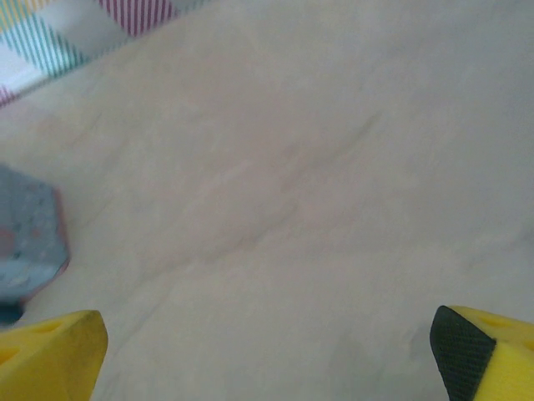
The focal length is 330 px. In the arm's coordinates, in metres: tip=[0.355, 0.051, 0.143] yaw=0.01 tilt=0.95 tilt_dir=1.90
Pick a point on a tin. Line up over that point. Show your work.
Tin: pixel (30, 238)
Going straight down, the gripper lands at: (355, 337)
Error right in the image ~ -0.297 m
Error up in the image ~ 0.095 m
Image right, in the arm's axes = (cos(yaw), sin(yaw)) = (cos(0.01), sin(0.01)) = (1.000, 0.010)
Image up, in the arm's axes = (-sin(yaw), cos(yaw)) = (-0.010, 1.000)
Move = error right * image right + error up * image up = -0.297 * (1.000, 0.010) + 0.095 * (-0.010, 1.000) = (-0.298, 0.092) m
New position = tip + move = (0.355, 0.051) + (-0.298, 0.092) = (0.057, 0.143) m
Length of the move = sqrt((-0.298)**2 + 0.092**2) = 0.312 m
Lined up before the move (within 0.02 m)? 0.312 >= 0.02, so no
